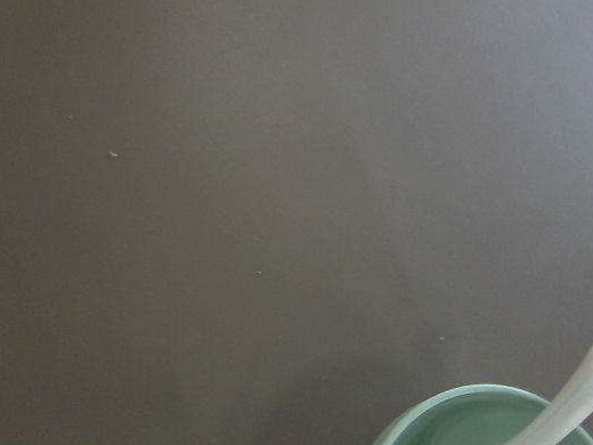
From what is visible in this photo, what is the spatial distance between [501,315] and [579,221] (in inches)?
3.65

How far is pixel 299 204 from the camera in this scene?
317mm

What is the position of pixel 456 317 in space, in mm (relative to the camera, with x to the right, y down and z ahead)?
(97, 58, 320)

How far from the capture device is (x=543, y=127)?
0.37 metres

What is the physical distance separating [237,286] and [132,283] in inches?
2.22

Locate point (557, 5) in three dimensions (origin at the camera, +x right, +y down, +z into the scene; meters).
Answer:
(0.200, -0.167, 0.407)

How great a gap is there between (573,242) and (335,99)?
0.18 meters

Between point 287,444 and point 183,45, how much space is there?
241 millimetres

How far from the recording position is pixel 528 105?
375mm

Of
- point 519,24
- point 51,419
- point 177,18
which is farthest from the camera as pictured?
point 519,24

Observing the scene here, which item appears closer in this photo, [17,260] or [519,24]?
[17,260]

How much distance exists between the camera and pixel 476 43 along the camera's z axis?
37.9 cm

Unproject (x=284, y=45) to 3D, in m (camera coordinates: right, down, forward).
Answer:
(-0.008, -0.115, 0.344)

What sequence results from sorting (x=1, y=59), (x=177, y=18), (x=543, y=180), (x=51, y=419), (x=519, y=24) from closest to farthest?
(x=51, y=419)
(x=1, y=59)
(x=177, y=18)
(x=543, y=180)
(x=519, y=24)

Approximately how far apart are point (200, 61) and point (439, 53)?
165 millimetres

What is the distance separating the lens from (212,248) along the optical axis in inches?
11.79

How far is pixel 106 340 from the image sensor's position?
0.902ft

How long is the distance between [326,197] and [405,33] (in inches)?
5.39

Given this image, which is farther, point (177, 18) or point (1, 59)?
point (177, 18)

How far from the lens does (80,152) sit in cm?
29.8

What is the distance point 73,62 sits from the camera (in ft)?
1.02

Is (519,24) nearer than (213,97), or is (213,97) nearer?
(213,97)

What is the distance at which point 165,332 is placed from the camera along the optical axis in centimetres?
28.2
